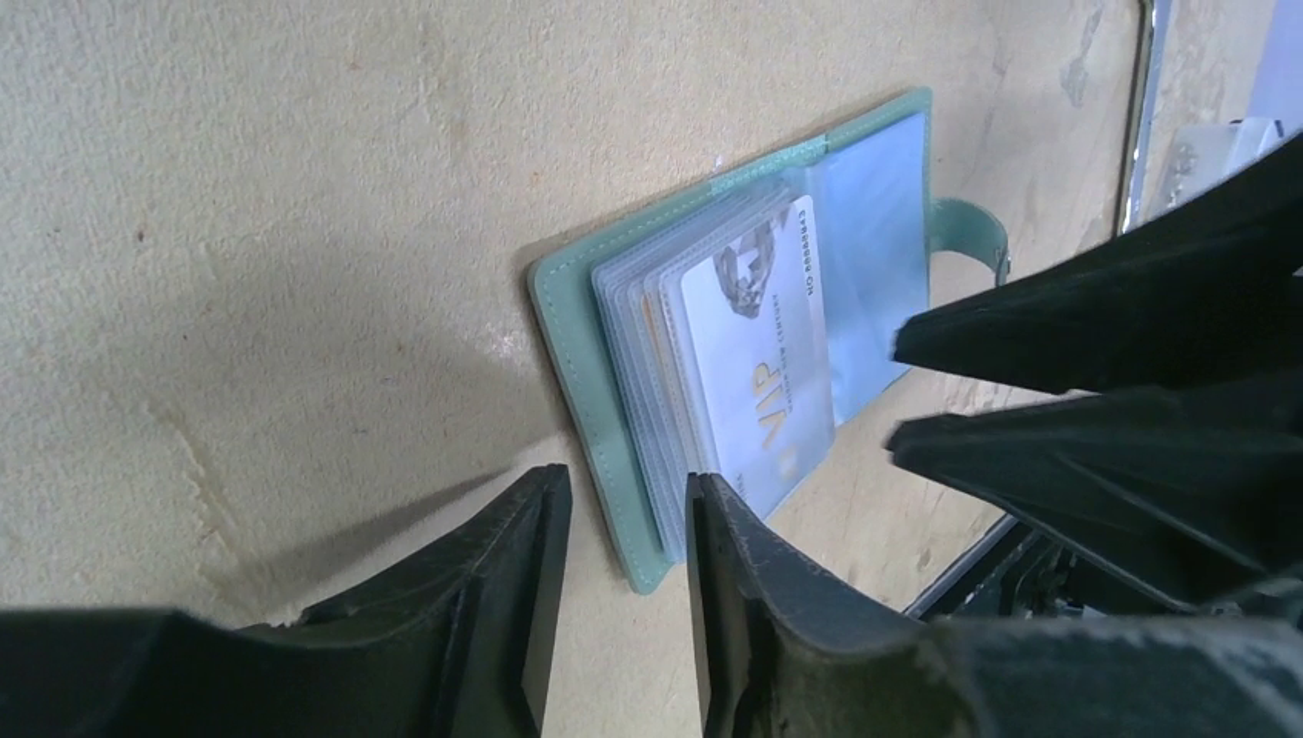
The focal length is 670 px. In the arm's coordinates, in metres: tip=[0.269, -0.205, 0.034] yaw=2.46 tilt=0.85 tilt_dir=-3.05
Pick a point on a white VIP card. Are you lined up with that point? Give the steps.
White VIP card: at (753, 291)
Spot straight below the gripper: (564, 445)
Error right in the picture ≈ 0.045 m
Error up in the picture ≈ 0.038 m
Picture right, in the arm's axes = (cos(yaw), sin(yaw)) = (cos(2.46), sin(2.46)) = (-0.777, 0.630)
Picture up, in the arm's axes = (-sin(yaw), cos(yaw)) = (-0.630, -0.777)
Move = error right * picture right + error up * picture up = 0.045 * (-0.777, 0.630) + 0.038 * (-0.630, -0.777) = (-0.059, -0.001) m
New position = tip + move = (0.269, -0.205) + (-0.059, -0.001) = (0.210, -0.206) m
Length of the move = sqrt((-0.059)^2 + (-0.001)^2) = 0.059 m
Lined up (within 0.02 m)? 0.059 >= 0.02, so no
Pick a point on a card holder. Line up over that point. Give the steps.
Card holder: at (961, 229)
Spot straight below the gripper: (564, 445)
Error right in the picture ≈ 0.176 m
Error up in the picture ≈ 0.046 m
Picture right, in the arm's axes = (cos(yaw), sin(yaw)) = (cos(2.46), sin(2.46)) = (-0.777, 0.630)
Picture up, in the arm's axes = (-sin(yaw), cos(yaw)) = (-0.630, -0.777)
Move = error right * picture right + error up * picture up = 0.176 * (-0.777, 0.630) + 0.046 * (-0.630, -0.777) = (-0.166, 0.075) m
New position = tip + move = (0.269, -0.205) + (-0.166, 0.075) = (0.103, -0.130) m
Length of the move = sqrt((-0.166)^2 + 0.075^2) = 0.182 m
Lined up before moving (within 0.02 m)? 0.182 >= 0.02, so no
